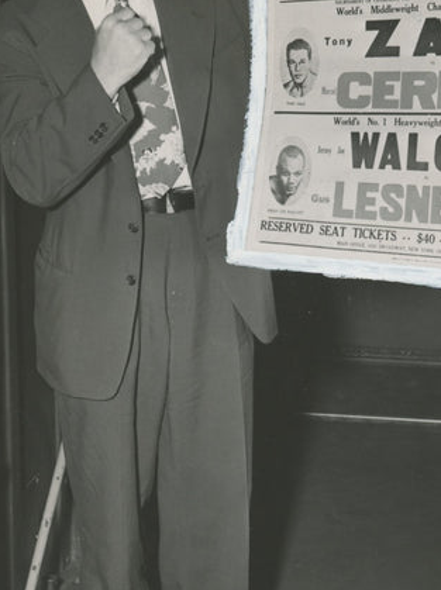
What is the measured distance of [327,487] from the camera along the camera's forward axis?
15.7 feet

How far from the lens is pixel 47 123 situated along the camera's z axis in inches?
92.1

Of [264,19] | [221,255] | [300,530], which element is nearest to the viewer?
[264,19]

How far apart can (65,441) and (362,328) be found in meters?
3.79

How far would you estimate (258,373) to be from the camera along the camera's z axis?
6.39 meters

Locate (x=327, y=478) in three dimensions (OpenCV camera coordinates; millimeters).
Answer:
(485, 829, 4898)

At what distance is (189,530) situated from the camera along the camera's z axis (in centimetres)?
275

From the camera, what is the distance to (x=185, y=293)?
8.54 ft

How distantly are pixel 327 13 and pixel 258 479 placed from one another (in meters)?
3.10

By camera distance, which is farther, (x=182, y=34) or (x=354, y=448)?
(x=354, y=448)

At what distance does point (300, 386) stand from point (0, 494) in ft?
10.2

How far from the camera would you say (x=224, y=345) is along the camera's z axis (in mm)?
2661

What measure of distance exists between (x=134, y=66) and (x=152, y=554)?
2.38 m

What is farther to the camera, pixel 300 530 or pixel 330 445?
pixel 330 445

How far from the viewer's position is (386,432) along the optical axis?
5.48 meters

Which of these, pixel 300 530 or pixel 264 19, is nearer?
pixel 264 19

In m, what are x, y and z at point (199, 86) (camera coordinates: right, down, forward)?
(-0.05, -0.48, 2.53)

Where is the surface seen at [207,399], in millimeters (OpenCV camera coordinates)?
(-31, 257, 2683)

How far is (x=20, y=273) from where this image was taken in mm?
3295

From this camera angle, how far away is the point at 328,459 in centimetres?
513

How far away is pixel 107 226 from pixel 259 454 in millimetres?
2893

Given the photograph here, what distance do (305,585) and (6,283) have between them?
153 cm

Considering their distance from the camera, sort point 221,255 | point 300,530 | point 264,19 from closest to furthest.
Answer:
point 264,19 < point 221,255 < point 300,530
